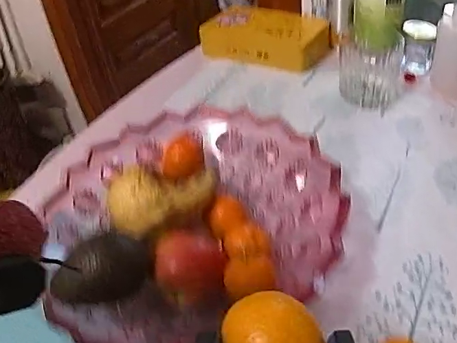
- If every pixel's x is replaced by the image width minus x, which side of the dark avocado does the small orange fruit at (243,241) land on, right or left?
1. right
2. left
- 2
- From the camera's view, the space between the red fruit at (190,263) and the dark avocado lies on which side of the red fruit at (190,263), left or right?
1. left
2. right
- 1
